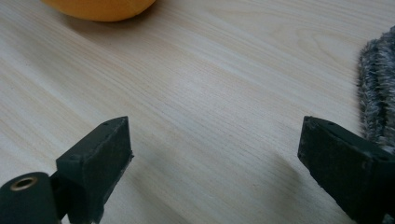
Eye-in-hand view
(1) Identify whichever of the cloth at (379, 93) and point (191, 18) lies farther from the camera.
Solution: point (191, 18)
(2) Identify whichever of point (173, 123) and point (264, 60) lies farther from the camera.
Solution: point (264, 60)
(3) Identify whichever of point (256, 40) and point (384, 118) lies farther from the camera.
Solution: point (256, 40)
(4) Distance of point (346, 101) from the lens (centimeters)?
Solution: 12.5 centimetres
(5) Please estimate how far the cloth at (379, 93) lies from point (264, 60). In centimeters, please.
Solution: 6.9 centimetres
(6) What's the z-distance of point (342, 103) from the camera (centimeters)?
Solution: 12.4 centimetres
